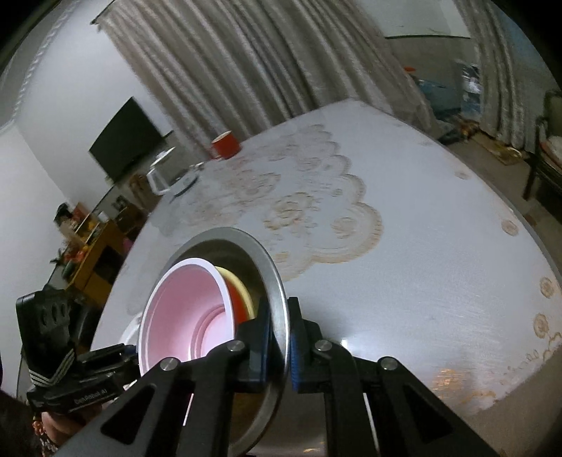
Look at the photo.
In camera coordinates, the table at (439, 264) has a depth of eighteen centimetres.
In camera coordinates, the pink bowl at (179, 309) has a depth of seventeen centimetres.
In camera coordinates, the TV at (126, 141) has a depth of one hundred seventy-two centimetres.
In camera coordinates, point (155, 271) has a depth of forty-six centimetres.
